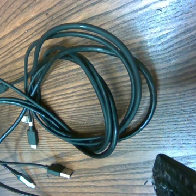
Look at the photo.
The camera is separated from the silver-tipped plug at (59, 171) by 8 inches.
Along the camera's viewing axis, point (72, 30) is 6 inches out.
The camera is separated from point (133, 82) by 5 inches.
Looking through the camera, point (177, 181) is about 3 inches away.
